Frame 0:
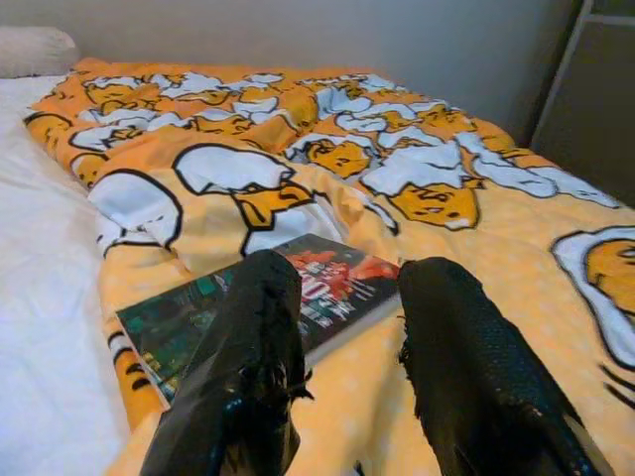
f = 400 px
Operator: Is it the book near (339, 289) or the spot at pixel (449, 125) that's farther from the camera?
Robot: the spot at pixel (449, 125)
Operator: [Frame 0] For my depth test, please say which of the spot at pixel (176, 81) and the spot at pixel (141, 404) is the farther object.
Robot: the spot at pixel (176, 81)
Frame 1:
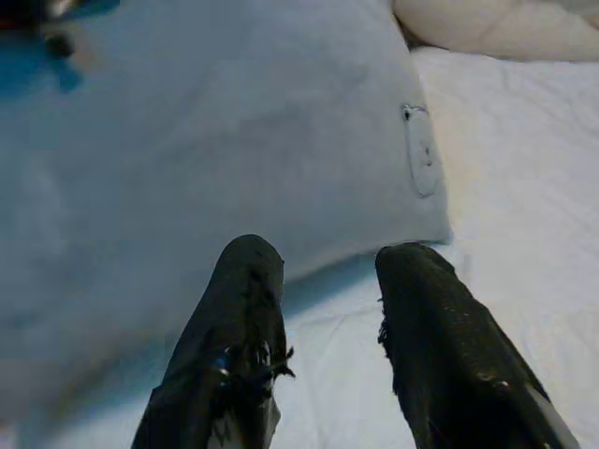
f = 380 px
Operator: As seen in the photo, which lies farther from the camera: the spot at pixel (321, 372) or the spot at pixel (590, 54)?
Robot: the spot at pixel (590, 54)
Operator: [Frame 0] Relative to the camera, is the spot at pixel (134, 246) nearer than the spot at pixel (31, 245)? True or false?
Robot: true
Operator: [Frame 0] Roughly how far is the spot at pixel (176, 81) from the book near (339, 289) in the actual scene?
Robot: 0.862 m
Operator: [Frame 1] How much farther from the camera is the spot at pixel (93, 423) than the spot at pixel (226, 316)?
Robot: 0.186 m
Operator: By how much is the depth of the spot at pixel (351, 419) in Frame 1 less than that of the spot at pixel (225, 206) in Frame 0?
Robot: 0.150 m
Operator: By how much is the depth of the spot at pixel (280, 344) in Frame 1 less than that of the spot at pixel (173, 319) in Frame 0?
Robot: 0.238 m
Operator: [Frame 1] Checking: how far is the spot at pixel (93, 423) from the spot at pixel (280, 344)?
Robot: 0.246 m
